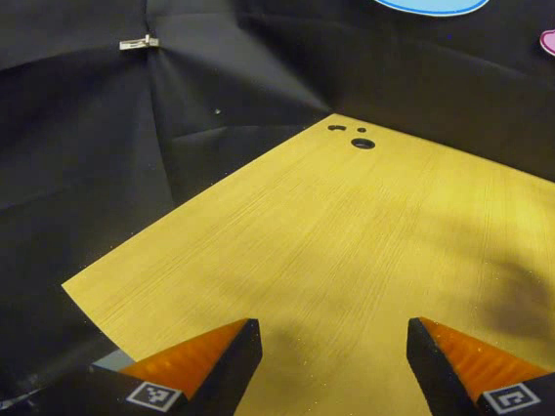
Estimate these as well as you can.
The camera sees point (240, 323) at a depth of 0.147 meters.
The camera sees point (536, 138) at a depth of 0.492 meters.
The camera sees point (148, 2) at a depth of 0.525 meters.
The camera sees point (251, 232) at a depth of 0.421 meters.
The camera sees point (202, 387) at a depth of 0.090 meters.
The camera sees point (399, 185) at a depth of 0.537 meters.
